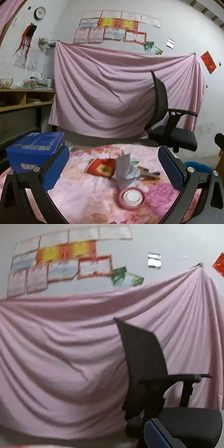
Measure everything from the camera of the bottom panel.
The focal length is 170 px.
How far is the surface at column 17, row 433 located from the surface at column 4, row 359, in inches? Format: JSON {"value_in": 23.7}
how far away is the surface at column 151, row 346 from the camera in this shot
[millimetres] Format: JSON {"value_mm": 1000}
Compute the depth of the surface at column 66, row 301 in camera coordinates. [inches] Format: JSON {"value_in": 46.8}
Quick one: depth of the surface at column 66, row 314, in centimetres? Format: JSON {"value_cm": 118.3}
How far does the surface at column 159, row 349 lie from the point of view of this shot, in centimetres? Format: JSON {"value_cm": 107.5}
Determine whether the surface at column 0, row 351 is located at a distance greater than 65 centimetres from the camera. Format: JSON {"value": true}
